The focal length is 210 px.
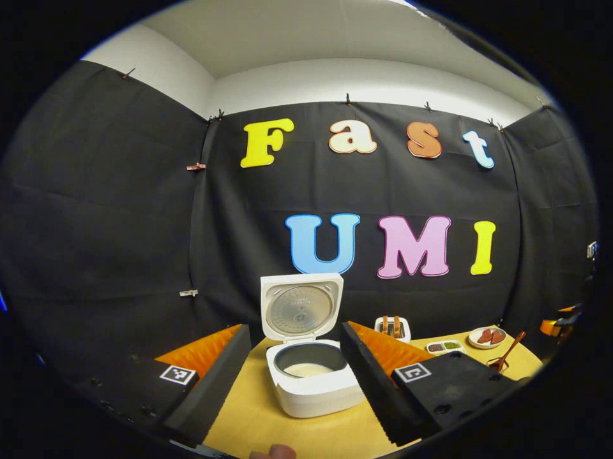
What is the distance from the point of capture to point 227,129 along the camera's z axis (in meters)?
1.02

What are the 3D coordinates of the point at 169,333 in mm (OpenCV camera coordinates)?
(-625, 550, 675)

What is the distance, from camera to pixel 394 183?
2.675 feet

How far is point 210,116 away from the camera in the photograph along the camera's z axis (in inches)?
41.96

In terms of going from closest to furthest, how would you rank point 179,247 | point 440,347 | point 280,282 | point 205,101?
1. point 280,282
2. point 440,347
3. point 179,247
4. point 205,101

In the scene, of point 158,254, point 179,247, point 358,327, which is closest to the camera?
point 358,327

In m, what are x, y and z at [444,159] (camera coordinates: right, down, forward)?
(0.683, -0.392, 0.783)

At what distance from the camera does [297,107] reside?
98.0cm

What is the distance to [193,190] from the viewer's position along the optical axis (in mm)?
965

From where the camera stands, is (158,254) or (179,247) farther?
(179,247)

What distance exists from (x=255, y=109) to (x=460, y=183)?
1219 millimetres

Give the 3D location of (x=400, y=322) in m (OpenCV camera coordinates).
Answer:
(0.327, 0.354, 0.580)

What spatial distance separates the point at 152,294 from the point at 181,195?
1.860ft

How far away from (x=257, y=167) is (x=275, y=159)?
10.5 cm

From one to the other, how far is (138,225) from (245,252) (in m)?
0.51

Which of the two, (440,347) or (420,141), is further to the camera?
(420,141)

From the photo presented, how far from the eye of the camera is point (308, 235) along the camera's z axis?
878 millimetres

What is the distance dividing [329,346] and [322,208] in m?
0.62

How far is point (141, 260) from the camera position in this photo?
62.4 centimetres

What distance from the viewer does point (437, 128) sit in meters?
0.80

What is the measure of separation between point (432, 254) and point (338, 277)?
1.702 feet

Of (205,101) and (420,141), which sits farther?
(205,101)

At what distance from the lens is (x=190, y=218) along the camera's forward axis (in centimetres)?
93.9
